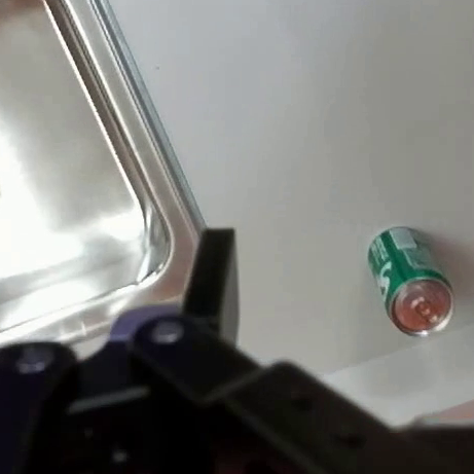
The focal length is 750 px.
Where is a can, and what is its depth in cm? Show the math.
Pixel: (411, 282)
Edge pixels: (380, 291), (439, 270)
Span in pixels = √((439 - 380)² + (291 - 270)²) = 63 px
True span ≈ 5.1 cm
Depth = focal length · true span / span in pixels = 750 · 5.1 / 63 = 60.7 cm
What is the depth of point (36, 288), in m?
0.76
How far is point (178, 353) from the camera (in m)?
0.11
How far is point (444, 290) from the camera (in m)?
0.61
